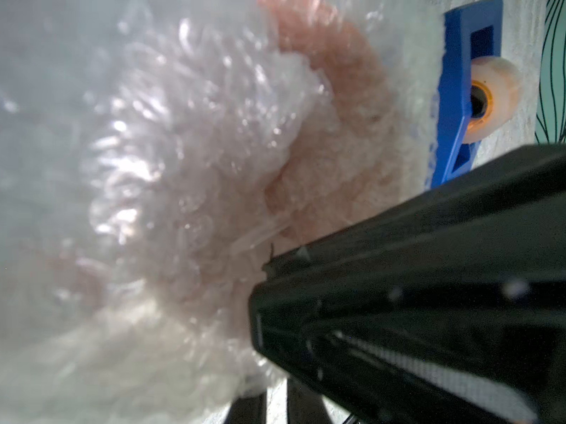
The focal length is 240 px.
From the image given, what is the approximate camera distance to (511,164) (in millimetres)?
59

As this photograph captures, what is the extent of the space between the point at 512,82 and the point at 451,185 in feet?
0.505

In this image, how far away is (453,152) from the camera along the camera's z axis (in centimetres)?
18.1

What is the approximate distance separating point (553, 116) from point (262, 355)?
652mm

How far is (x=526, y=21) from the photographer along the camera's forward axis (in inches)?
13.46

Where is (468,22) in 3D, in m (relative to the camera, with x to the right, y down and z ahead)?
(0.111, -0.107, 0.149)

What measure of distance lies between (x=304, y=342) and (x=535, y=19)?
1.781ft

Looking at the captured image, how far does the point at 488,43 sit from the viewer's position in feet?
0.543

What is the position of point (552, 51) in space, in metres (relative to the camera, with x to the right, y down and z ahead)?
(0.442, -0.247, 0.412)

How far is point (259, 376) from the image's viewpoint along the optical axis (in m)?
0.075

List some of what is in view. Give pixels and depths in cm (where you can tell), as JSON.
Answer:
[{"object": "orange mug", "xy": [335, 110]}, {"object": "blue tape dispenser", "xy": [460, 91], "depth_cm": 15.8}, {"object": "bubble wrap", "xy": [160, 164]}]

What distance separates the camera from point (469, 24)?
0.149 m

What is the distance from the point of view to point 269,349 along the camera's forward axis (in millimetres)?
62

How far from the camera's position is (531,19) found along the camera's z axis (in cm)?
34.8
